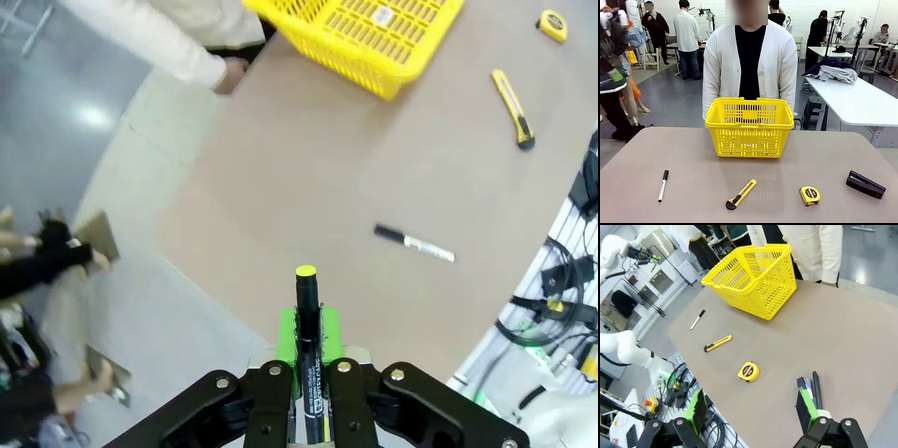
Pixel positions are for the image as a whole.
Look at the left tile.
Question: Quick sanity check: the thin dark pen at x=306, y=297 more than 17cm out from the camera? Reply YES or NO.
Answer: NO.

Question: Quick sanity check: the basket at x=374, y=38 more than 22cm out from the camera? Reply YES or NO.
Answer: YES.

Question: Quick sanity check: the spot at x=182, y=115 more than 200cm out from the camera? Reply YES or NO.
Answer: NO.

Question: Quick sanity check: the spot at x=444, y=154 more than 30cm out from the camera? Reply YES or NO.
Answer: YES.

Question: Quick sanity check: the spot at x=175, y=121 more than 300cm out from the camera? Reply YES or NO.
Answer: NO.

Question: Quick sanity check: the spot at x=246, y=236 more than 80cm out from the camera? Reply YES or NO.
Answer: NO.

